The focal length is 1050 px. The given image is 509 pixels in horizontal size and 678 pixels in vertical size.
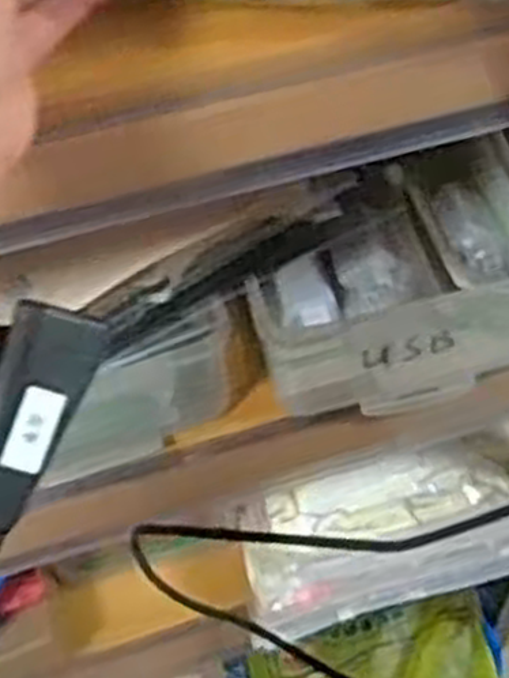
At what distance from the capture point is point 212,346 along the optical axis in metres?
0.650

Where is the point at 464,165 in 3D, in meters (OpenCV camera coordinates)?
(0.141, -0.116, 0.693)

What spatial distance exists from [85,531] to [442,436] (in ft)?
1.067

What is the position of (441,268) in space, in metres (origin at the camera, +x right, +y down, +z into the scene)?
(0.121, -0.045, 0.674)

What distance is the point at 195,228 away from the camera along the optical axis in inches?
22.80

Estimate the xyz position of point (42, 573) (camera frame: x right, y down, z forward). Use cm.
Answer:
(-18.2, 20.0, 97.6)

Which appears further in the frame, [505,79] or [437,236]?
[437,236]

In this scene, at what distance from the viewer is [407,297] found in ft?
2.209

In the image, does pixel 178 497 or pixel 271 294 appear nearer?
pixel 271 294

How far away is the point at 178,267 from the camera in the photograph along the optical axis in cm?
58.8

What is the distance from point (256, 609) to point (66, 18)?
26.93 inches

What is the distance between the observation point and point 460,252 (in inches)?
26.83

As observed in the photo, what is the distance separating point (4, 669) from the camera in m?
0.972

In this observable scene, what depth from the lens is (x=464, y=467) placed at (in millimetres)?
922

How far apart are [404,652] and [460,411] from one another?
489 mm

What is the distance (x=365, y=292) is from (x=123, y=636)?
0.443 meters

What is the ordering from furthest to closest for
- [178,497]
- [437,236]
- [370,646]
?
[370,646], [178,497], [437,236]

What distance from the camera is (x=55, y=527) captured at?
3.182ft

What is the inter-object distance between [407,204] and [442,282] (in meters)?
0.069

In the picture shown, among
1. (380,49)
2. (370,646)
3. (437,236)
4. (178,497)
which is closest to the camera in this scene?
(380,49)

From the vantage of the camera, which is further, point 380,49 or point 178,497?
point 178,497

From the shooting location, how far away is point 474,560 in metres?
0.992

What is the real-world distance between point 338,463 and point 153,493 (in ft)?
0.543
